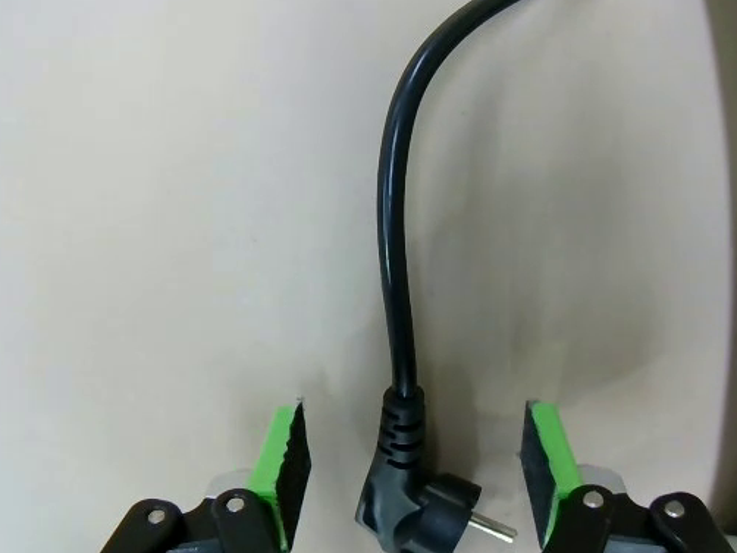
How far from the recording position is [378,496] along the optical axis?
15.3 cm

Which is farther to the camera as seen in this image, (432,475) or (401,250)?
(432,475)

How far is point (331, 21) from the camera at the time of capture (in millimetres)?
147

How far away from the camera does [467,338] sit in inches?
6.33

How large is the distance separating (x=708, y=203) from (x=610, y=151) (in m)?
0.04

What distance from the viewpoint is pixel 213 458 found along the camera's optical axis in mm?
181

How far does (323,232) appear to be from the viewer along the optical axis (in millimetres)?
160

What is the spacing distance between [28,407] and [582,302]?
0.22 m

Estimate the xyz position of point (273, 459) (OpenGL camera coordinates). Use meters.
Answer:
(-0.024, -0.045, -0.125)

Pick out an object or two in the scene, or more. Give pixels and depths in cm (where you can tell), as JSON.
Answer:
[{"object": "rounded black plug", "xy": [408, 508], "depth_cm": 15.1}, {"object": "cable", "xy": [398, 213]}]

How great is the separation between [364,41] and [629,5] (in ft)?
0.27

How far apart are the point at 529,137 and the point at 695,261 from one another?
0.07m

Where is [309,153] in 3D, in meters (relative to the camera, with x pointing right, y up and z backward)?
(-0.018, 0.037, -0.156)

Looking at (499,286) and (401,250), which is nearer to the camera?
(401,250)

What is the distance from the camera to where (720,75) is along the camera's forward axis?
0.437 ft

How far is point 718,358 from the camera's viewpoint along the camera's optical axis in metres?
0.15

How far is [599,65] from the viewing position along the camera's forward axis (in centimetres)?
13.9

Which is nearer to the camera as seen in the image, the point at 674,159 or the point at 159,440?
the point at 674,159
